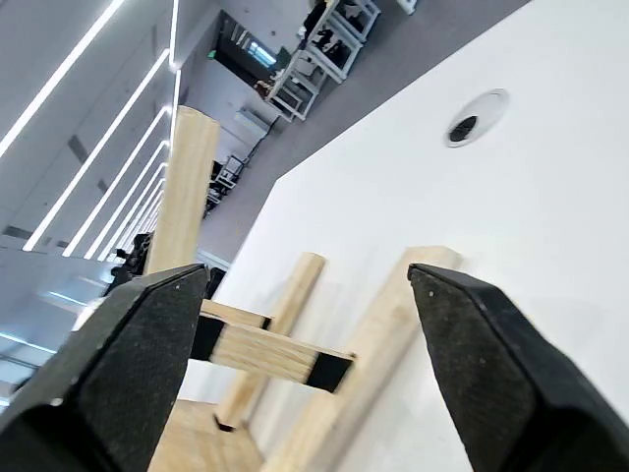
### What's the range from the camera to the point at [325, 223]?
0.445 m

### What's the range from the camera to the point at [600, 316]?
0.136 m

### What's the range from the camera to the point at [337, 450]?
0.207 m

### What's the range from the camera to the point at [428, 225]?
0.263 m

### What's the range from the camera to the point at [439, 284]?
0.082 m

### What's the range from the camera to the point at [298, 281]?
0.358 m

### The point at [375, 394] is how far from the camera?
0.216 m

